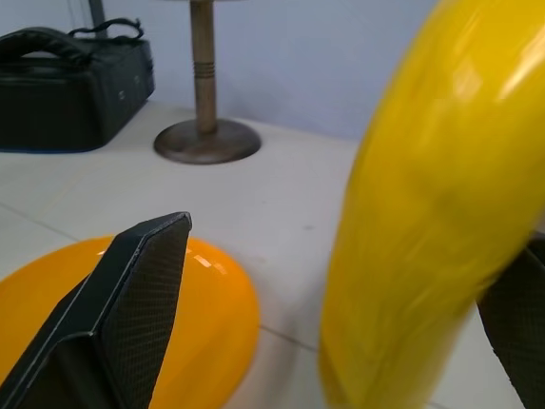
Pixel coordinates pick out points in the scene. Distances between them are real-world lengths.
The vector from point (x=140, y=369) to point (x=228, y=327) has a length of 20.4 centimeters.
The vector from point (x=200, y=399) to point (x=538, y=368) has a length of 19.2 centimeters.
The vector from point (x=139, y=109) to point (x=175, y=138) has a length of 21.4 centimeters.
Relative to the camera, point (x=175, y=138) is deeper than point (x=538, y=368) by 47.7 centimeters.
